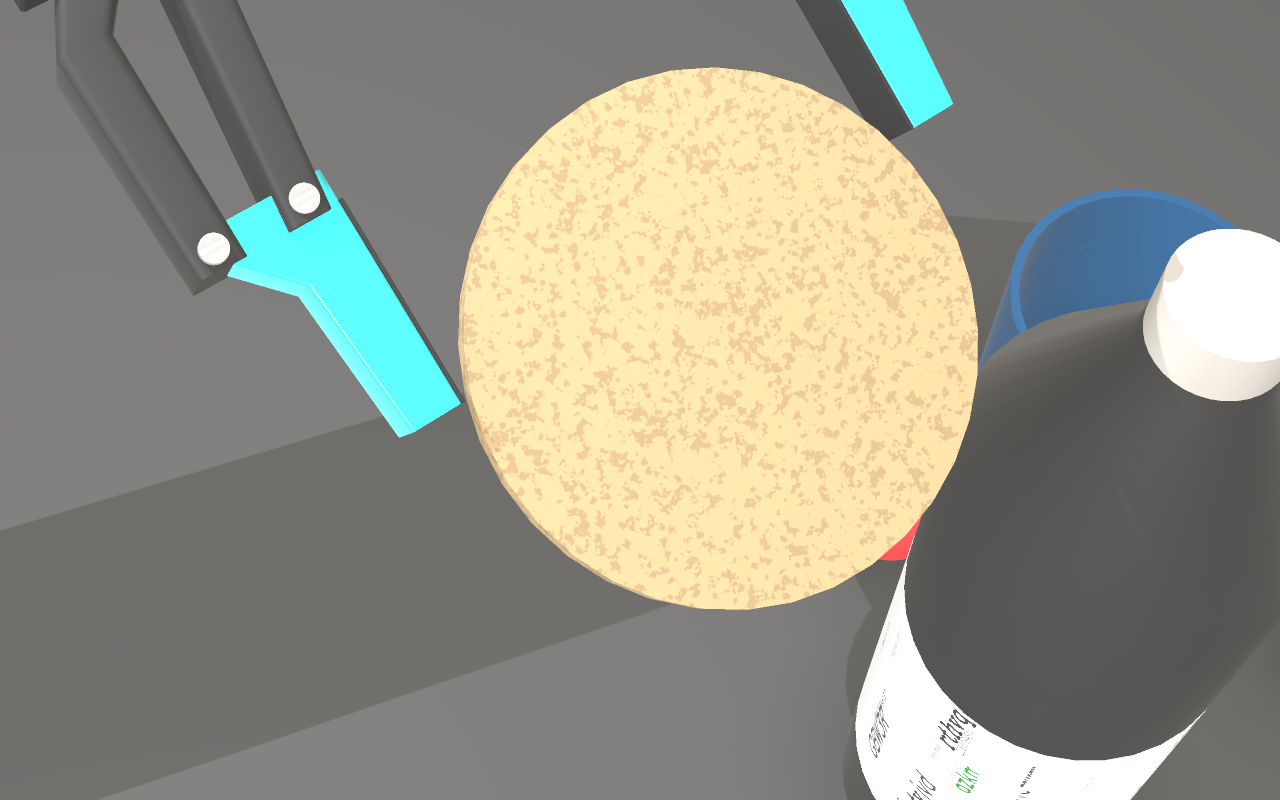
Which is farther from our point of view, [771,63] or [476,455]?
[771,63]

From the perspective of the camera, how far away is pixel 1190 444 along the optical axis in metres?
0.38

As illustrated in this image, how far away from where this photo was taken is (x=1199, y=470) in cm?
38.6

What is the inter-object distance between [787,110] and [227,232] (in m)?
0.09

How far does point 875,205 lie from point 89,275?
48.7cm

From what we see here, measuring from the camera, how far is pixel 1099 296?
0.69m

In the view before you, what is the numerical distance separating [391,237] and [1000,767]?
0.34 meters

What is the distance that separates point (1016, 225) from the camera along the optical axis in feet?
2.44

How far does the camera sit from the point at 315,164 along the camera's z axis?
2.472 feet

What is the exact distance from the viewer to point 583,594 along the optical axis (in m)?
0.67

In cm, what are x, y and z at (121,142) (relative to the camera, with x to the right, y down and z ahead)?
(-7.4, -3.7, 26.9)

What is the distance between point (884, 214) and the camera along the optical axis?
310 millimetres

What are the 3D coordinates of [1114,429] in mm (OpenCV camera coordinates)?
(98, 6, 391)

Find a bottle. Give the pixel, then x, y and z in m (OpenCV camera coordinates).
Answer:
(1089, 548), at (0.096, 0.032, 0.404)

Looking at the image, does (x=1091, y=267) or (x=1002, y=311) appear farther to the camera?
(x=1091, y=267)

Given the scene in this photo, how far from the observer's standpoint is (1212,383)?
367mm

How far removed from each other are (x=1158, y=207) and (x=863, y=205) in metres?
0.36

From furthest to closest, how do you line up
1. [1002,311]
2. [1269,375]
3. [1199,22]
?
[1199,22] > [1002,311] > [1269,375]
